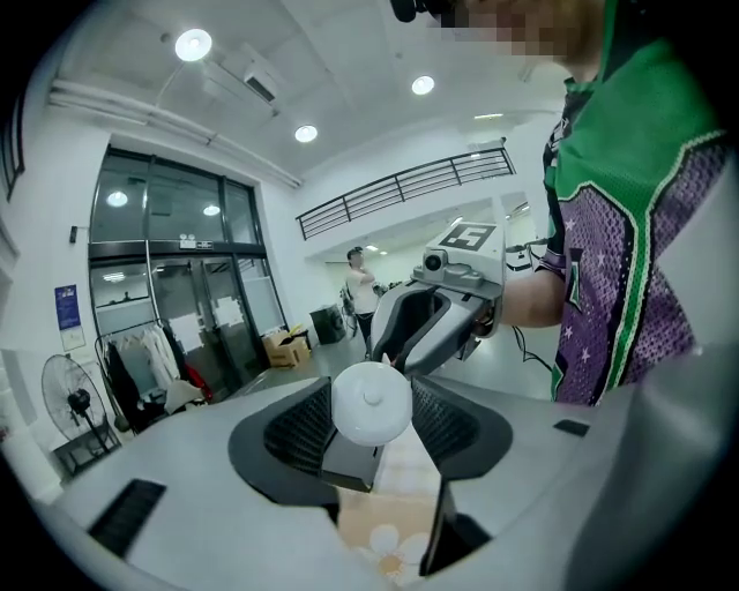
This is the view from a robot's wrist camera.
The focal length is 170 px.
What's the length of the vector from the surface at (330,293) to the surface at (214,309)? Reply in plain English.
In the real scene, the surface at (330,293) and the surface at (214,309) are separated by 152.3 in, point to point.

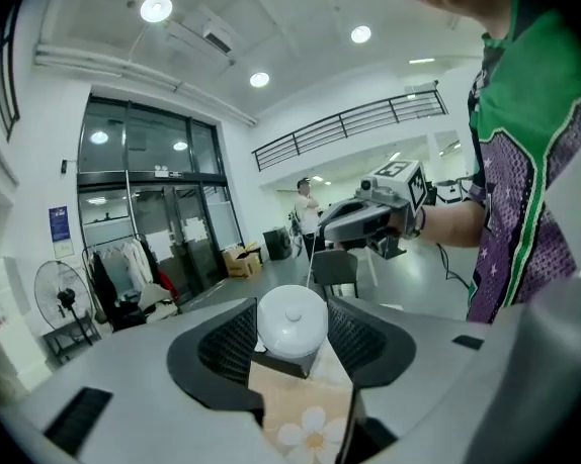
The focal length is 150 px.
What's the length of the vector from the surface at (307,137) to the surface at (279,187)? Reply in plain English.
In the real scene, the surface at (307,137) and the surface at (279,187) are separated by 101.0 in, point to point.

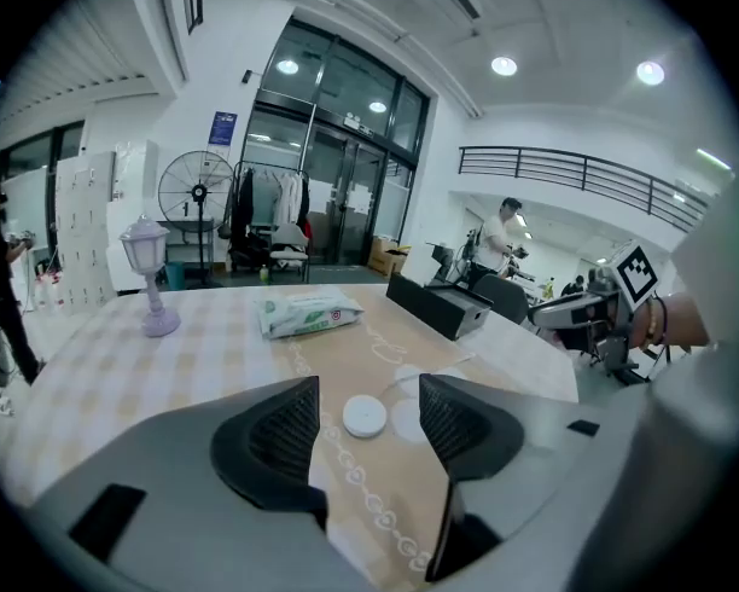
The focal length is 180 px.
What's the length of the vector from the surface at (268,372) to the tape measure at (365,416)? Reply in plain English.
In the real scene, the surface at (268,372) and the tape measure at (365,416) are separated by 5.7 in, point to point.

